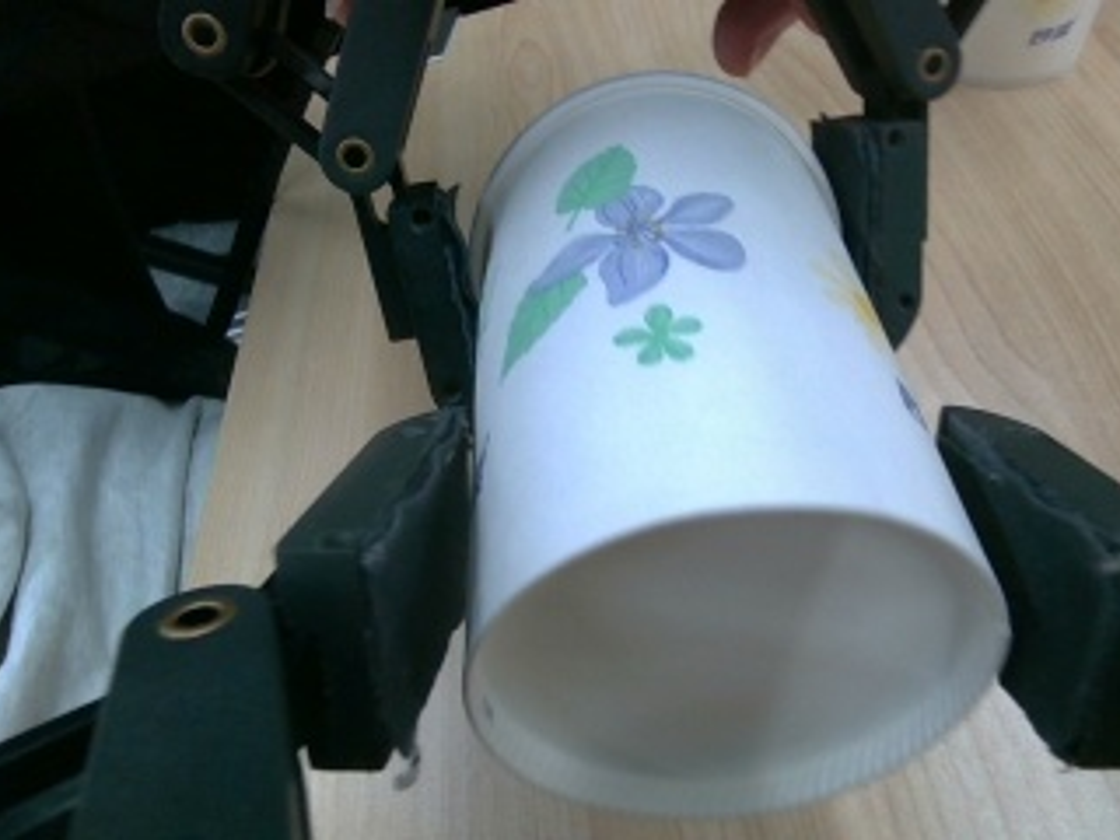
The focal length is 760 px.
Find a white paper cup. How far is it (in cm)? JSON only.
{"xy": [736, 635], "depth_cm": 7.0}
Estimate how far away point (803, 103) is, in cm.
30.4
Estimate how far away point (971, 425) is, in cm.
8.6
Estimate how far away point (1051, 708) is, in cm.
7.2
